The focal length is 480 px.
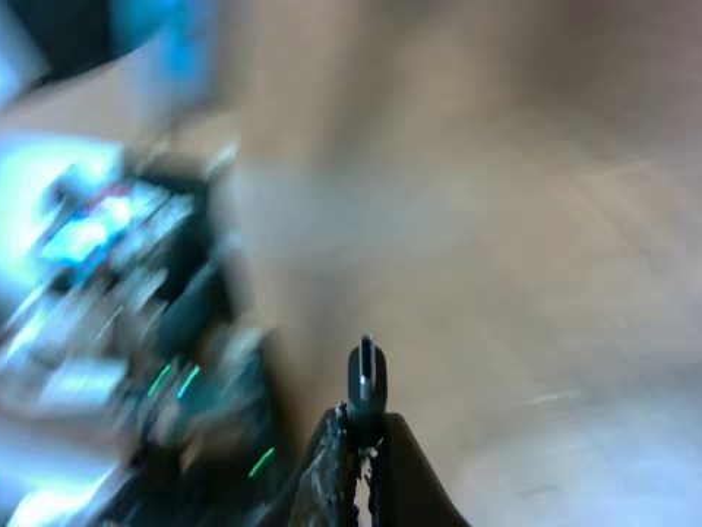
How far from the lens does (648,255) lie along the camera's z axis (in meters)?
0.159

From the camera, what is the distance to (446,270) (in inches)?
10.62

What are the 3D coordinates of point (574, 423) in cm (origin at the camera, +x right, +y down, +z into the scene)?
(8.9, 6.4, 18.5)

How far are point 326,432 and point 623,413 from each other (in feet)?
0.443

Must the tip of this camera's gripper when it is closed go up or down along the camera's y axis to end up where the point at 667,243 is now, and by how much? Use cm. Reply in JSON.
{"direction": "up", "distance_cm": 4.1}

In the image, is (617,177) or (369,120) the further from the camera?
(369,120)

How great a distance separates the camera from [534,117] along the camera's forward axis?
21.0 cm

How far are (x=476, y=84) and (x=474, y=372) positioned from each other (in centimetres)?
15.3

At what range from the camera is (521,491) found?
0.209 m

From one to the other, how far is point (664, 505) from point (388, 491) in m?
0.138

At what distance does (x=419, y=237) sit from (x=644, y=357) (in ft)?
0.522

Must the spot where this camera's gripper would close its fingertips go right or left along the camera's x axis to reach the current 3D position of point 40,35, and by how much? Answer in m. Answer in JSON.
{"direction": "left", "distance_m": 0.141}

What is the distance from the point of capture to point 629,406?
0.535ft

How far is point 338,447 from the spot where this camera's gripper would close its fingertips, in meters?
0.022

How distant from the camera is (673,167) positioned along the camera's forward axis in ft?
0.497

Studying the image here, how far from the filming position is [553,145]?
0.200 metres

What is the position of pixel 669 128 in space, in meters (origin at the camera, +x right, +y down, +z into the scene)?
(0.108, -0.046, 0.153)

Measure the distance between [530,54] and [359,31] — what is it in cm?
22.3

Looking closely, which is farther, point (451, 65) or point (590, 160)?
point (451, 65)

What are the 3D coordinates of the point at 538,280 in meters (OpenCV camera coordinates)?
(0.083, 0.007, 0.205)

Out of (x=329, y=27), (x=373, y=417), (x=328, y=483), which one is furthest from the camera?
(x=329, y=27)

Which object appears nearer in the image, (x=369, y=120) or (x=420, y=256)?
(x=420, y=256)

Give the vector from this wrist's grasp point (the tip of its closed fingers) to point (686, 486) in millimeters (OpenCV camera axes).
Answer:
(101, 37, 49)

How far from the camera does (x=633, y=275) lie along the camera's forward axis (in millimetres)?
163

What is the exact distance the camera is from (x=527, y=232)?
212mm

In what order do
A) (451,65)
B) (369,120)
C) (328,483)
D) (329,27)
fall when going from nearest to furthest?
(328,483) < (451,65) < (369,120) < (329,27)

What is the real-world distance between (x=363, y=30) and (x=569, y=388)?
32.9 cm
